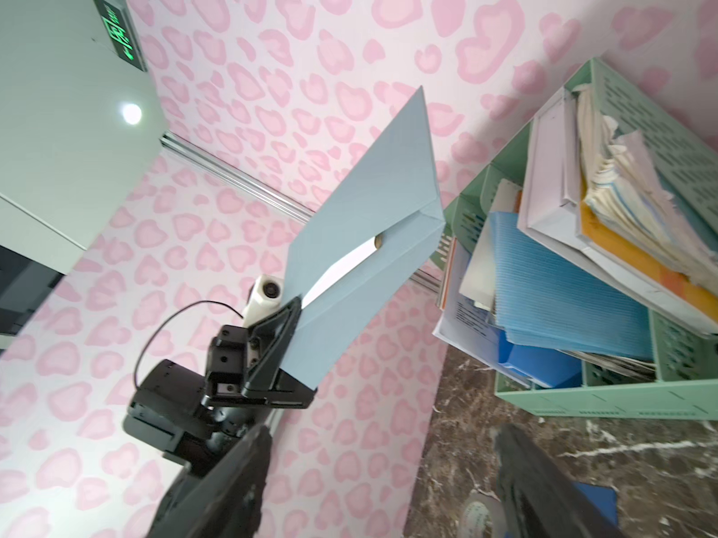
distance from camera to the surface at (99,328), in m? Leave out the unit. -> 0.72
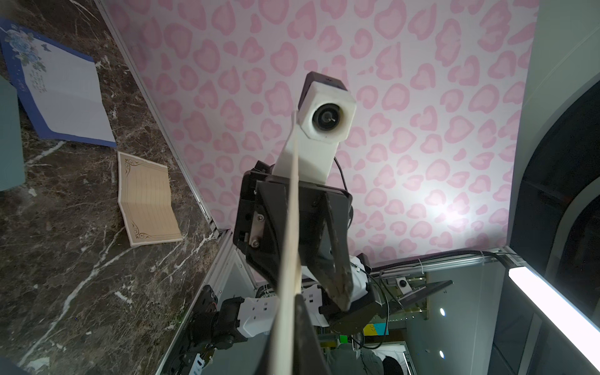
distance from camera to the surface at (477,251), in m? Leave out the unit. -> 0.71
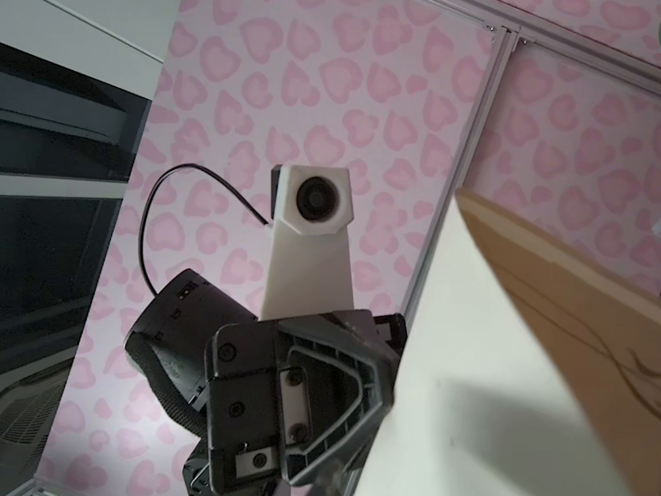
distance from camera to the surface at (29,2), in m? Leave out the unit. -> 1.83
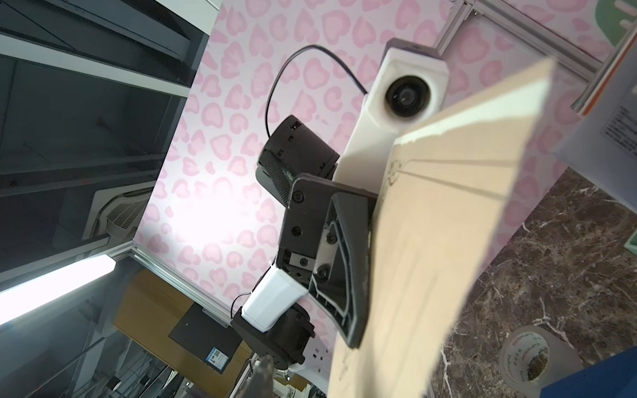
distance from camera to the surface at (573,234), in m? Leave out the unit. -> 0.54
